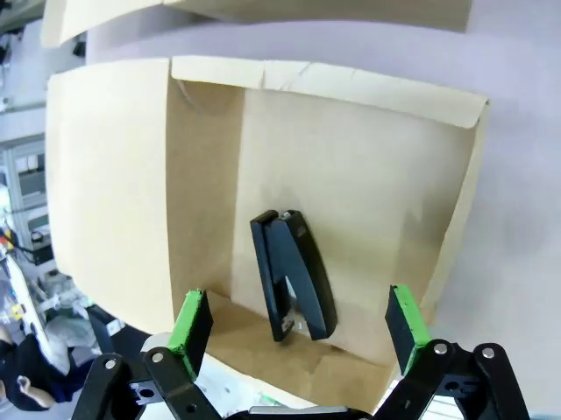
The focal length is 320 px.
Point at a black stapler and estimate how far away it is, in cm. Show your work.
Pixel: (294, 276)
Opposite edges: (262, 282), (324, 269)
Size in the image = sqrt((324 - 262)^2 + (282 - 269)^2) = 63 px
Physical size ≈ 5.4 cm
Distance = focal length * physical size / size in the image = 320 * 5.4 / 63 = 27.4 cm
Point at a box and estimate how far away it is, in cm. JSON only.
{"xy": [106, 175], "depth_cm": 23.5}
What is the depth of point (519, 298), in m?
0.194
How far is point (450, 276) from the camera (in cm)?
22.0
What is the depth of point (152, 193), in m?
0.221
